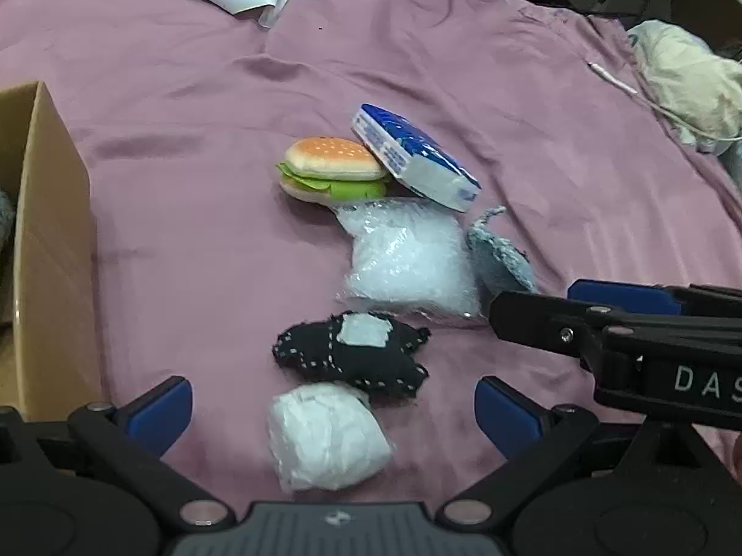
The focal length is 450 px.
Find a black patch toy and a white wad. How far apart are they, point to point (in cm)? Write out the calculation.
Black patch toy: pixel (353, 356), depth ≈ 18.1 cm
White wad: pixel (325, 443), depth ≈ 15.8 cm
Offset in the image plane ≈ 3.1 cm
Depth offset = 18.1 - 15.8 = 2.3 cm
Total distance = sqrt(offset in the image plane^2 + depth offset^2) = sqrt(3.1^2 + 2.3^2) = 3.9 cm
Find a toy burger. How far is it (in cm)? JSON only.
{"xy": [332, 168], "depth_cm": 22.2}
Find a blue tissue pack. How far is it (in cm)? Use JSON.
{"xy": [414, 156], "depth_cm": 20.9}
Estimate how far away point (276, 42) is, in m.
0.329
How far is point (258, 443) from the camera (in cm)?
18.5
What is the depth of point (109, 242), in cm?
22.6
